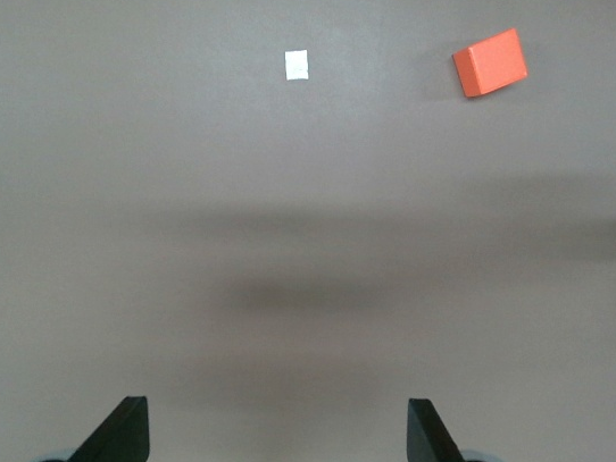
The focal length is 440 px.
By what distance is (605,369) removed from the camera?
0.57 m

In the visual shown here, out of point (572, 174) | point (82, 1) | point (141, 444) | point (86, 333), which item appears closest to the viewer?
point (141, 444)

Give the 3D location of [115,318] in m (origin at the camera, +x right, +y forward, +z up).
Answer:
(-0.245, 0.554, -0.111)

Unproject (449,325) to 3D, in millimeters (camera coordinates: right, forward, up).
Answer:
(179, 555, -120)

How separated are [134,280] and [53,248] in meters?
0.10

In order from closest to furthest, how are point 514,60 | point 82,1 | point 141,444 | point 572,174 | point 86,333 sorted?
point 141,444, point 514,60, point 82,1, point 572,174, point 86,333

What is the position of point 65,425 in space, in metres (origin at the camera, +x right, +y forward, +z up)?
(-0.332, 0.589, -0.266)

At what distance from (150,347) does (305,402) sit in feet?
0.70

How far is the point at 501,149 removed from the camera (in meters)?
0.51

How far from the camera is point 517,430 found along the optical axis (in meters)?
0.59

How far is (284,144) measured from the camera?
50.7cm

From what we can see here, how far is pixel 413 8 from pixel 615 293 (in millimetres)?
424

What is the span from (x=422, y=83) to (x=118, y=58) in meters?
0.34

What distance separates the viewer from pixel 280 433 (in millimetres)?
591

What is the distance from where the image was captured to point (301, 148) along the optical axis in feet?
1.66

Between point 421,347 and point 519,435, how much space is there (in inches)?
7.68

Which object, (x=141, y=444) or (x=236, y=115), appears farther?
(x=236, y=115)

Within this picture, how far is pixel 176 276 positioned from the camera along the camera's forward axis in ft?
1.78

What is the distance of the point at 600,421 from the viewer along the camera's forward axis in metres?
0.59

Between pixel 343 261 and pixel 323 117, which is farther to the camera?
pixel 343 261

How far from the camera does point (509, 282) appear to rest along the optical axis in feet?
1.78

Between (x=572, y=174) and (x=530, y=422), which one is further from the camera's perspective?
(x=530, y=422)

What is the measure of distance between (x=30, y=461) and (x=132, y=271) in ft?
1.08
